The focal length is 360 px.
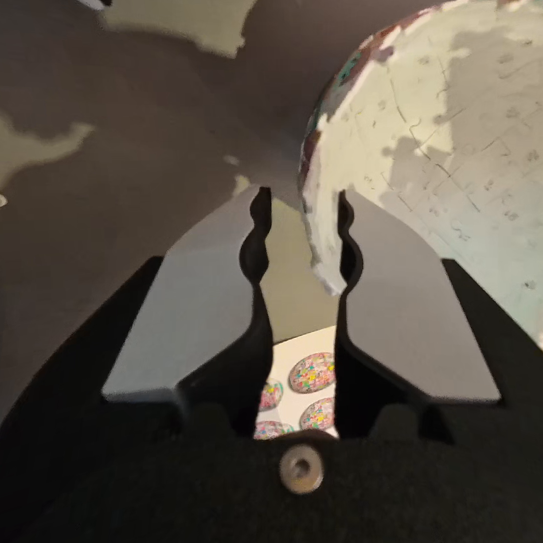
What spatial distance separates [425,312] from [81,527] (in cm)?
6.6

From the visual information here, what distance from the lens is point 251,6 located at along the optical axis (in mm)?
138

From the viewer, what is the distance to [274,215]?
7.92 inches

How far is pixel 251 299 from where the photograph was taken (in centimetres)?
8.3

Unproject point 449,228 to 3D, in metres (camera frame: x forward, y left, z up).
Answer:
(0.183, -0.097, 0.023)

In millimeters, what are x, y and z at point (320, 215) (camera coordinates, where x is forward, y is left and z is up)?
(123, -18, 20)

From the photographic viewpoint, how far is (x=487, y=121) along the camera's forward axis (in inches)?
6.08

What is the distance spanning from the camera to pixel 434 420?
0.207ft

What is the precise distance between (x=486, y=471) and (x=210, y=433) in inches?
1.59

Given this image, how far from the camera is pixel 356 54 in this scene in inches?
4.04

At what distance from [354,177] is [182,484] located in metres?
0.16

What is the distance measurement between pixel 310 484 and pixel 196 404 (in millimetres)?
25

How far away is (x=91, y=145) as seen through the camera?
6.46 inches

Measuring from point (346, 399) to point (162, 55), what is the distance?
14.9cm

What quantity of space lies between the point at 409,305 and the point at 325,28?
13.5cm

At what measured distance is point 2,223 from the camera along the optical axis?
0.593ft

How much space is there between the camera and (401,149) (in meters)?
0.18

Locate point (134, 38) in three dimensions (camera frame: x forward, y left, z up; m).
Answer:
(0.140, 0.055, 0.096)
